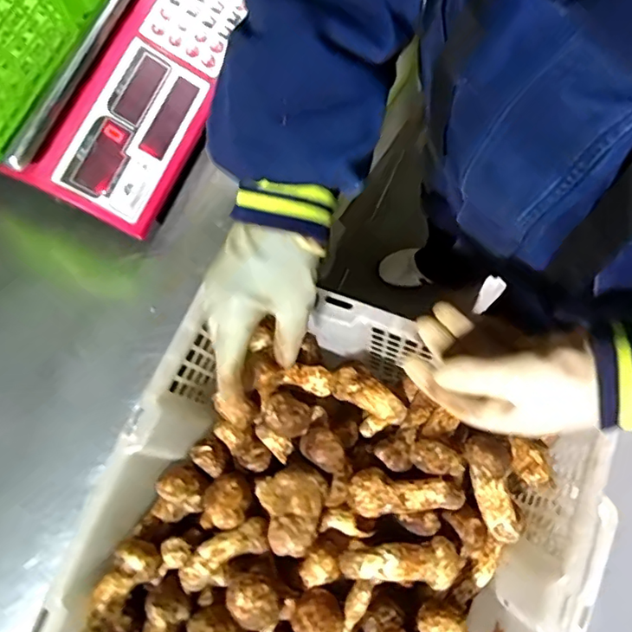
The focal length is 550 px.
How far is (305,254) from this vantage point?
0.367m

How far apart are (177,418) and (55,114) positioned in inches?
11.00

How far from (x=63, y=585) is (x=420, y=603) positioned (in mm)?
284

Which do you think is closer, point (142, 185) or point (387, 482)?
point (387, 482)

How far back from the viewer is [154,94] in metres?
0.516

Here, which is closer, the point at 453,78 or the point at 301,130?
the point at 301,130

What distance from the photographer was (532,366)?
0.323m

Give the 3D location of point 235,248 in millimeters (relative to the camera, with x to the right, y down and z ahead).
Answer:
(-54, -46, 374)

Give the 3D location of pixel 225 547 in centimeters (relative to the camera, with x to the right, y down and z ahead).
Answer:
(-7.4, 19.0, 44.9)

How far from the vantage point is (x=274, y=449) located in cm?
49.6

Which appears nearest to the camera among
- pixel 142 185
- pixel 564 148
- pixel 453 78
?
pixel 564 148

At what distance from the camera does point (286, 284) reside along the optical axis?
373 mm

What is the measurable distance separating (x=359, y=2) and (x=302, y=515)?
363 mm

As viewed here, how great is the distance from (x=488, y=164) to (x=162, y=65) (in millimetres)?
331

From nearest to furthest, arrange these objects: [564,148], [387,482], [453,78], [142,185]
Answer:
[564,148]
[453,78]
[387,482]
[142,185]

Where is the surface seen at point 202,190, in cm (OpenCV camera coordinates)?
(-11.2, -12.4, 54.6)

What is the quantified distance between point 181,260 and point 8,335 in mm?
174

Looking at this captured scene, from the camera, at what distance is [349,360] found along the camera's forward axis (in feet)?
1.742

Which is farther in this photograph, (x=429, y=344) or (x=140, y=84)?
(x=140, y=84)

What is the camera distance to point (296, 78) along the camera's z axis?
12.48 inches

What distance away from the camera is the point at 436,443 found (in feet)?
1.467

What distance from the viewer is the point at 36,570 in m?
0.465

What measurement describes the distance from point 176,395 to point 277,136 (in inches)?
9.82
